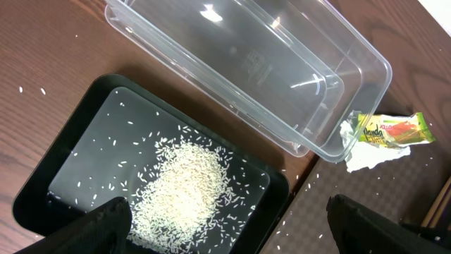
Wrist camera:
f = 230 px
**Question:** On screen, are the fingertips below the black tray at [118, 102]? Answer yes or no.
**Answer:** yes

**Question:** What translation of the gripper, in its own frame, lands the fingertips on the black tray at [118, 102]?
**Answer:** left by 133 millimeters, then down by 24 millimeters, then forward by 193 millimeters

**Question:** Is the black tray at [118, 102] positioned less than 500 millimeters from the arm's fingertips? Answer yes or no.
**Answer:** yes

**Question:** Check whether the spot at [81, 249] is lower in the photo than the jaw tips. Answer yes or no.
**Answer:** yes

